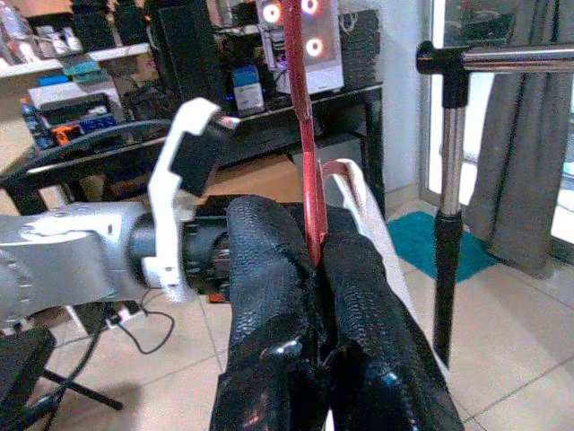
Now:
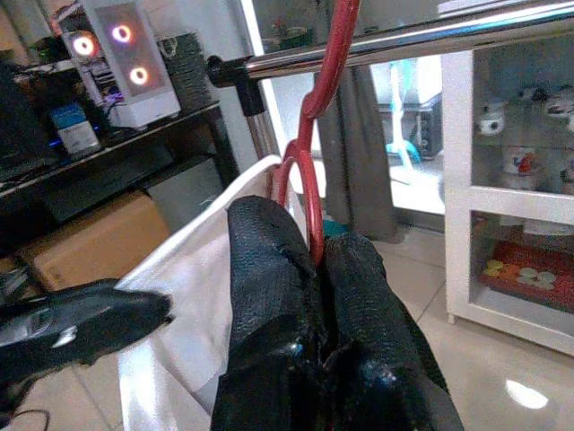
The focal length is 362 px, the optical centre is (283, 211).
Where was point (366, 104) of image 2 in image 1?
[553, 113]
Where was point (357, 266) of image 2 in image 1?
on the gripper
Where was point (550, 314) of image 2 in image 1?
out of view
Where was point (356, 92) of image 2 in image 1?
[545, 98]
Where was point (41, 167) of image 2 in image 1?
hidden
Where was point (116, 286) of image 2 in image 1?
moved
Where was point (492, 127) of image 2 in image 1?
out of view
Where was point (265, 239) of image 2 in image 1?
on the gripper
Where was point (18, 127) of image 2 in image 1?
[208, 79]
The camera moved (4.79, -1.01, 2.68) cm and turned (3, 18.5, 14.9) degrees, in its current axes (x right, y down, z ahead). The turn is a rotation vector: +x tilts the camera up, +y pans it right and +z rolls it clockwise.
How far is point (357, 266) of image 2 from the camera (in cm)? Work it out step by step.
Match in image 1: it moves with the camera, so can't triangulate
Depth ~ 7.6 cm
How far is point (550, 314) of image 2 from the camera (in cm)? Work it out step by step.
Match in image 1: out of view, so can't triangulate
Depth ~ 90.3 cm
